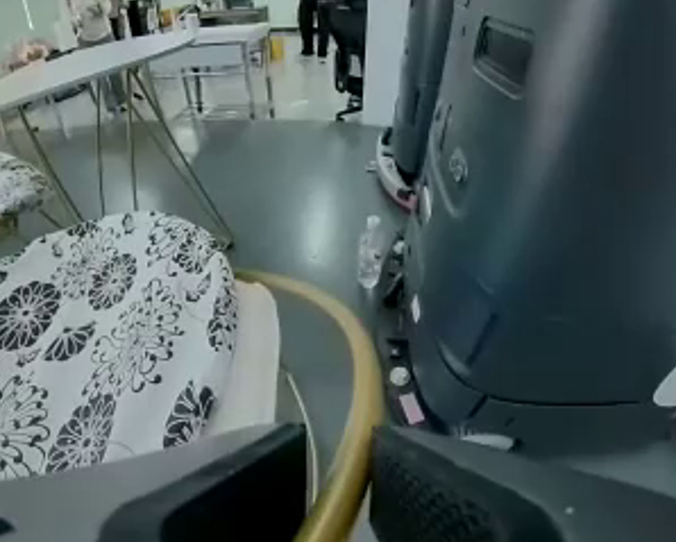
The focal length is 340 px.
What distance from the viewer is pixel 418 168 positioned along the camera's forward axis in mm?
1205

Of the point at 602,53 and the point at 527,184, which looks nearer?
the point at 602,53

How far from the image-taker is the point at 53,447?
23.0 cm

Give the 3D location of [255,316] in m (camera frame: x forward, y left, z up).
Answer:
(0.328, 0.080, -0.044)

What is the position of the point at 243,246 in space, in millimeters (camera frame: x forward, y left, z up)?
(1188, 333, 87)

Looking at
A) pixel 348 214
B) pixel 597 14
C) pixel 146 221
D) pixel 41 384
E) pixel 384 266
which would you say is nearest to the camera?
pixel 597 14

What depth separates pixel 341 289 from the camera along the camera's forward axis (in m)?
1.030

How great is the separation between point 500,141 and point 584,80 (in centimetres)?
11.0

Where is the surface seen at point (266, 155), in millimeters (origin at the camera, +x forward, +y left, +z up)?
(1684, 368, 592)

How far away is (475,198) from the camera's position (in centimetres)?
39.7

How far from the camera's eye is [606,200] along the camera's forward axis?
0.288 m

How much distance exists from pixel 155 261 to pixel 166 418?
0.687ft

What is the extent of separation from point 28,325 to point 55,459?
189mm

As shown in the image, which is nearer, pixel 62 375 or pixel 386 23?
pixel 62 375

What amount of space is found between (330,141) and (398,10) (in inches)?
30.17

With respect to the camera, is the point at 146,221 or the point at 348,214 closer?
the point at 146,221

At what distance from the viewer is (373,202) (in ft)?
4.429

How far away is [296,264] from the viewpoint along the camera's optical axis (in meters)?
1.114

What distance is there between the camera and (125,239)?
422 millimetres

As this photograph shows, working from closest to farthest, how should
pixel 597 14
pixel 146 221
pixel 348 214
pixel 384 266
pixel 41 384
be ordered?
pixel 597 14 < pixel 41 384 < pixel 146 221 < pixel 384 266 < pixel 348 214

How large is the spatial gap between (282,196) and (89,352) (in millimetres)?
1172

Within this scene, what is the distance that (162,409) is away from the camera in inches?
9.80

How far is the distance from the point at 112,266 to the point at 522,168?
1.632 ft
